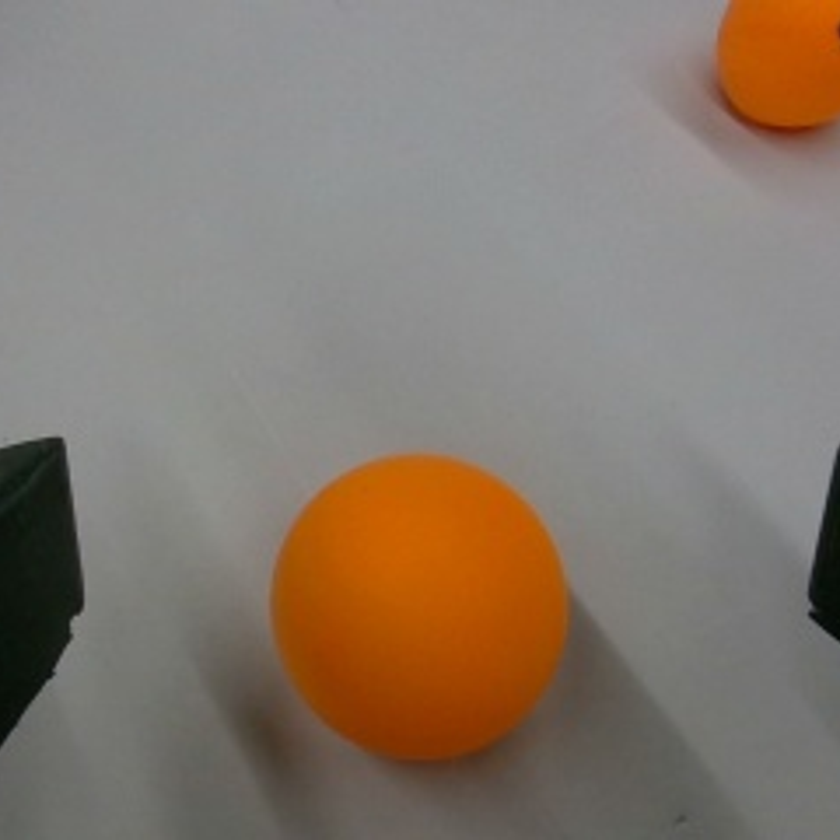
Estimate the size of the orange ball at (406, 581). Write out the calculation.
Real span ~ 3.8 cm
Edge pixels: (354, 475), (488, 744)
Apparent span = sqrt((488 - 354)**2 + (744 - 475)**2) = 301 px
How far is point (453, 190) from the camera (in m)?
0.170
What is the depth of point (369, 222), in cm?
16.4
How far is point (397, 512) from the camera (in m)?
0.092
